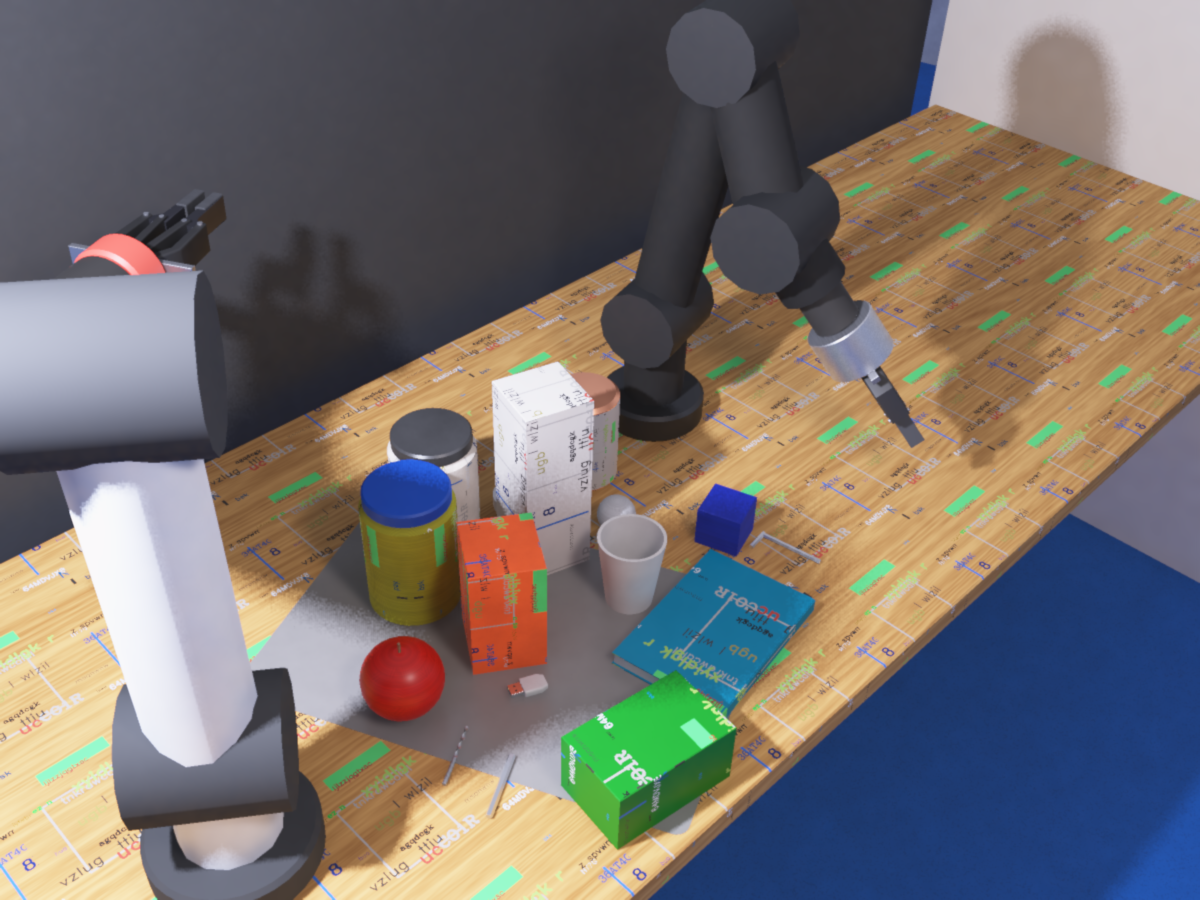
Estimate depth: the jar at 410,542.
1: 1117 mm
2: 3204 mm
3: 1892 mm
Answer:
1
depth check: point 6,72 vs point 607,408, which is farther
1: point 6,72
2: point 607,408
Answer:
2
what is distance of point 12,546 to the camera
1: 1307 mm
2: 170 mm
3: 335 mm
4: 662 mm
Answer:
1
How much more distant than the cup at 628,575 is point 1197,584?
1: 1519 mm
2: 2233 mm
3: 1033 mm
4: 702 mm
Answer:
3
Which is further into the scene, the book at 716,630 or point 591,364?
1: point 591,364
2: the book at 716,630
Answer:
1
